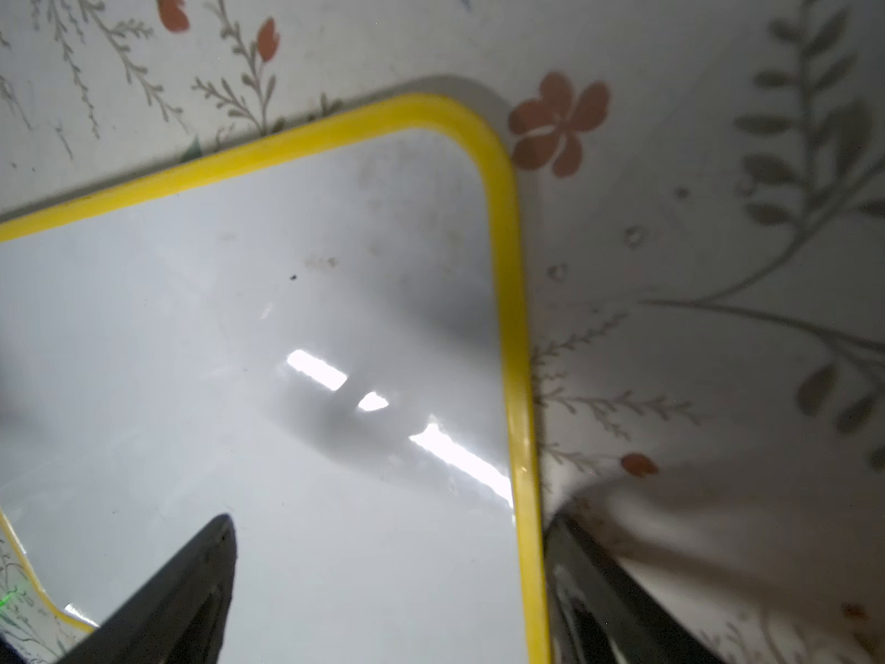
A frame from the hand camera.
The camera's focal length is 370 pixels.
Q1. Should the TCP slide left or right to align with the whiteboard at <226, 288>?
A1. Left

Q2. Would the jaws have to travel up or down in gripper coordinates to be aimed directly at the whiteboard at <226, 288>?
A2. Up

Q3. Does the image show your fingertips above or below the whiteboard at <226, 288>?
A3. Below

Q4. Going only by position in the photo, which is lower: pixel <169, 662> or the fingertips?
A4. Pixel <169, 662>

